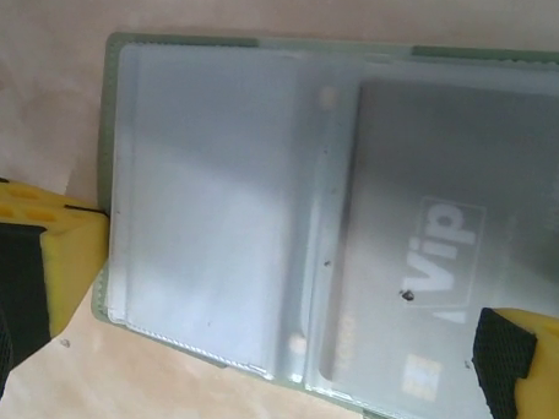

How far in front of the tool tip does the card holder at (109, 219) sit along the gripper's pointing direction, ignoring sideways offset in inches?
2.9 inches

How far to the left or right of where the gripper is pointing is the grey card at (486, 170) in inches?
2.3 inches to the right

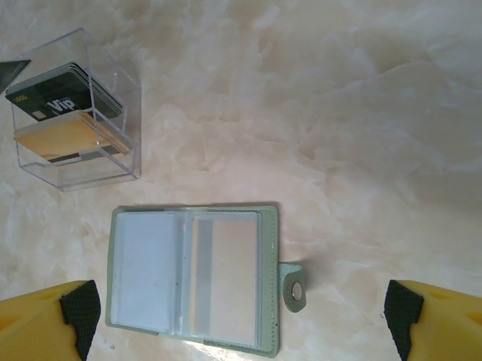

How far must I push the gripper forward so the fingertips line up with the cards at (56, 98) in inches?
7.6 inches

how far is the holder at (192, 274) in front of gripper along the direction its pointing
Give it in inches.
4.3 inches

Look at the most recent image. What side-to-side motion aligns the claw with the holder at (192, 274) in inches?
1.5 inches to the left

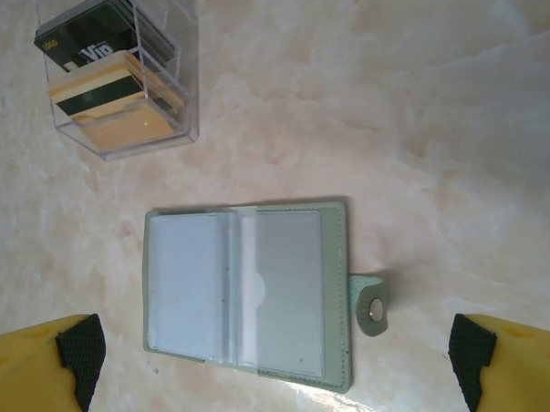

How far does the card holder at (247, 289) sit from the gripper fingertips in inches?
5.3 inches

